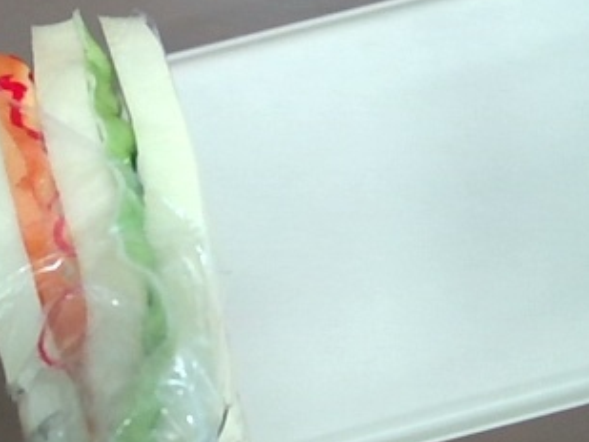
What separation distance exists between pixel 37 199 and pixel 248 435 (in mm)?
341

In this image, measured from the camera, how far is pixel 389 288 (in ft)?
1.503

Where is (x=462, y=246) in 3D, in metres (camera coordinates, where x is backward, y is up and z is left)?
(-0.463, -0.015, -0.099)

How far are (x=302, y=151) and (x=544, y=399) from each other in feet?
0.708

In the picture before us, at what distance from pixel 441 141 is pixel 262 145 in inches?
4.21

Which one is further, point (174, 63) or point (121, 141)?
point (174, 63)

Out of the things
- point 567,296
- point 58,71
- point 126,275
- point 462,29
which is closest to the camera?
point 126,275

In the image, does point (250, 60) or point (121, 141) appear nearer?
point (121, 141)

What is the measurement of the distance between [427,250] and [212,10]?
0.192 metres

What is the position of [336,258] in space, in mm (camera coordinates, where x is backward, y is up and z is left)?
(-450, -22, -24)

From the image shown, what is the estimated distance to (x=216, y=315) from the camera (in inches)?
5.46

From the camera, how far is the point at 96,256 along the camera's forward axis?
0.136 meters

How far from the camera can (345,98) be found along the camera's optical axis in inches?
17.27

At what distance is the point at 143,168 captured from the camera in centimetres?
14.9

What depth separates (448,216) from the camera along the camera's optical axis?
45.9 centimetres

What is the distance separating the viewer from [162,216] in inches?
5.69

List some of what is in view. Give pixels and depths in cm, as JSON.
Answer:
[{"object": "sandwich", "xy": [88, 296], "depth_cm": 13.2}]

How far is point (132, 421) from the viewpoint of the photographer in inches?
4.76
